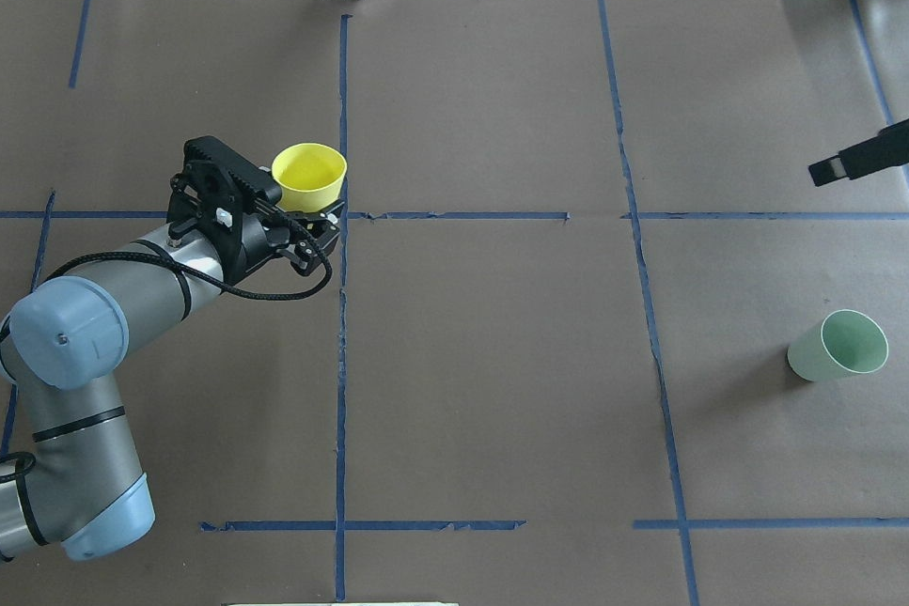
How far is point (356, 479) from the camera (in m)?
0.773
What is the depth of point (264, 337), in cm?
83.2
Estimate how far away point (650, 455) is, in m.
0.788
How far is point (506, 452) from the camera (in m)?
0.788
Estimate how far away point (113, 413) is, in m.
0.556
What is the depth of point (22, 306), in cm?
45.3
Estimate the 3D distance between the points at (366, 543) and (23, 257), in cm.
57.1
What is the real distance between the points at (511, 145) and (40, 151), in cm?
66.8
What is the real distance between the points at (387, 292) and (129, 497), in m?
0.424
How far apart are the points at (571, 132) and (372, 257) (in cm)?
34.6
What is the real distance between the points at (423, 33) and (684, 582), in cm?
81.8
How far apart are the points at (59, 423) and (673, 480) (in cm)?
67.0
